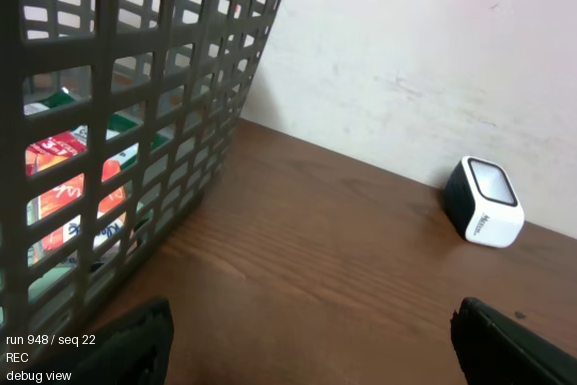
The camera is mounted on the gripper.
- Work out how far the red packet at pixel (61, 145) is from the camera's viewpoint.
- About 0.290 m.
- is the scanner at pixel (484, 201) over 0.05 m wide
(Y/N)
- Y.
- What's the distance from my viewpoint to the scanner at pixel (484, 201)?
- About 0.489 m.
